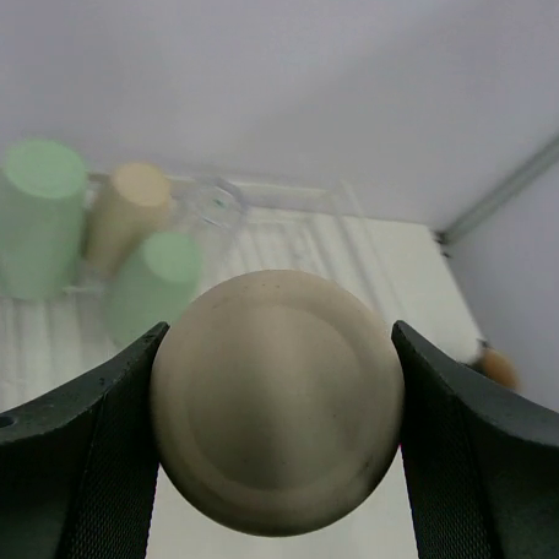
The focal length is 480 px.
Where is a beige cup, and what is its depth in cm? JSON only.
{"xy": [130, 209], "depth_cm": 41.5}
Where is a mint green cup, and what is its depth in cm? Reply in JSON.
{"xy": [36, 215], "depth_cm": 35.6}
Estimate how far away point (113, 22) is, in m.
0.412
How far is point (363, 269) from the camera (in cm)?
74.5
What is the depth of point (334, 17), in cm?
46.7
